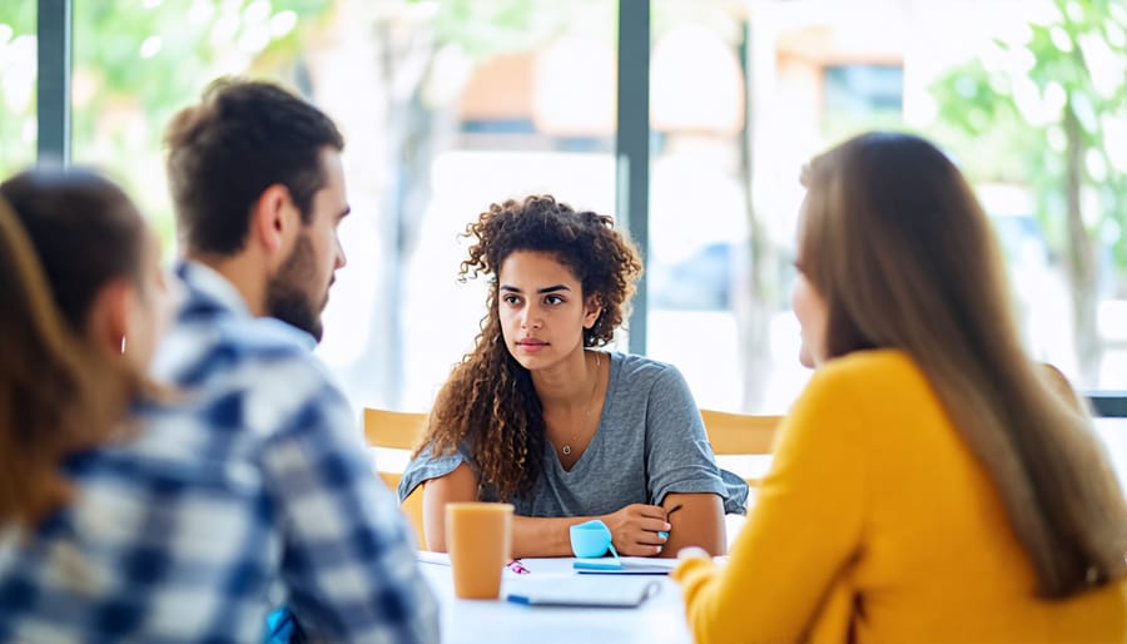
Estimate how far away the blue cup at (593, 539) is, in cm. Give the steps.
Endpoints: (569, 539), (612, 539)
Real size ≈ 4.7 cm
Size in pixels = 612 - 569 = 43 px
Focal length ≈ 2370 px
Depth = focal length × real size / size in pixels = 2370 × 4.7 / 43 = 259.0 cm
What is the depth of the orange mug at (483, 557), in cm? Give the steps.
Endpoints: (479, 502), (479, 600)
Real size ≈ 9.6 cm
Size in pixels = 600 - 502 = 98 px
Depth = focal length × real size / size in pixels = 2370 × 9.6 / 98 = 232.2 cm
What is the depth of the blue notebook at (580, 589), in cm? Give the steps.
Endpoints: (502, 588), (655, 592)
Real size ≈ 15.0 cm
Size in pixels = √((655 - 502)² + (592 - 588)²) = 153 px
Depth = focal length × real size / size in pixels = 2370 × 15.0 / 153 = 232.4 cm
